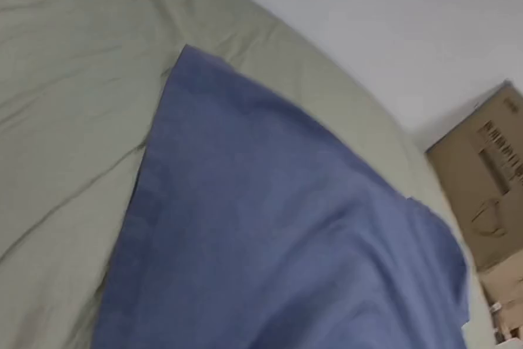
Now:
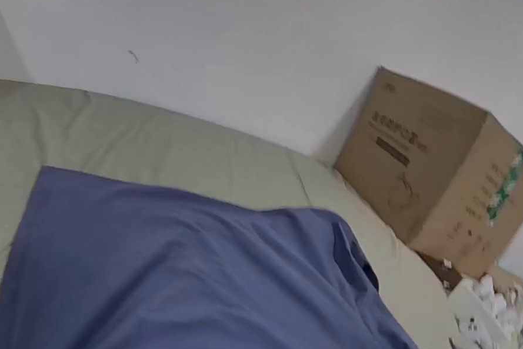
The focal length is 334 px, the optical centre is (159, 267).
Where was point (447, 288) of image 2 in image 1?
[498, 335]
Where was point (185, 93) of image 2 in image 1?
[309, 14]
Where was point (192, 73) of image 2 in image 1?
out of view
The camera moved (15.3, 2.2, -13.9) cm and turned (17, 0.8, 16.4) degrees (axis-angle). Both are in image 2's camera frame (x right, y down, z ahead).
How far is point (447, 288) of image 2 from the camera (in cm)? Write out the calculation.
Same point in image 1: (498, 335)
Lens distortion: too large to triangulate
Depth by eye ≈ 71.2 cm
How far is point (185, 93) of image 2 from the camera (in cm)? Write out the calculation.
Same point in image 1: (309, 14)
Lens distortion: too large to triangulate
Depth by eye ≈ 111.9 cm
